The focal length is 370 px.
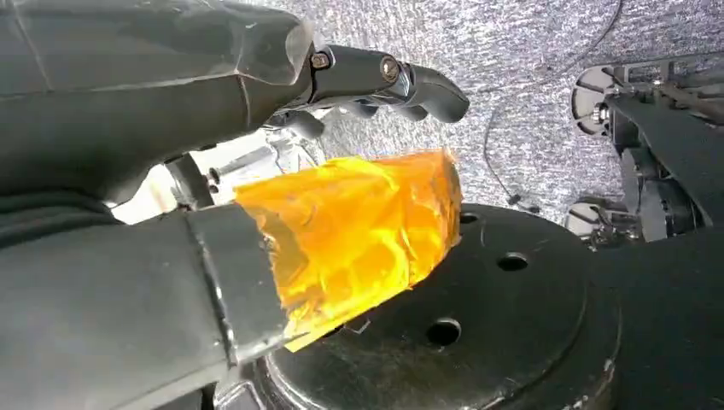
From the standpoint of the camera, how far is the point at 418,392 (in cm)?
8.3

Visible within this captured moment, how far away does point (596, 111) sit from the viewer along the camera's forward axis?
476mm

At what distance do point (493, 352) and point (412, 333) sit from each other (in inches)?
0.80

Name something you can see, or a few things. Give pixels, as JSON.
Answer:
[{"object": "orange cover", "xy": [359, 225]}]

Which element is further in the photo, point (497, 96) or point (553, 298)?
point (497, 96)

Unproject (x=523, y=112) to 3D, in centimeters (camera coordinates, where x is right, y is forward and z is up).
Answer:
(26.8, 62.9, 16.4)

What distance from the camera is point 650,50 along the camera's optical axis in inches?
18.80

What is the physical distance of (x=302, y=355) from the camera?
10.1 centimetres

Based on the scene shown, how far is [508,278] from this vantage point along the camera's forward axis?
10.6 centimetres

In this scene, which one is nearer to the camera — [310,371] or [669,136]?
[310,371]

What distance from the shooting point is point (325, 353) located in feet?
0.325

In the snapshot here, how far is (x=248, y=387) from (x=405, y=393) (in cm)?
5.2

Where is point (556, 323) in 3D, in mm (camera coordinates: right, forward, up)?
(47, 92, -29)

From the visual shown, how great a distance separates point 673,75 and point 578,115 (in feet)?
0.394

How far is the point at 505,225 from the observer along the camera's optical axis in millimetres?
130

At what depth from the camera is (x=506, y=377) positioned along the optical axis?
8.2cm

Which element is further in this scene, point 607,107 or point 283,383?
point 607,107
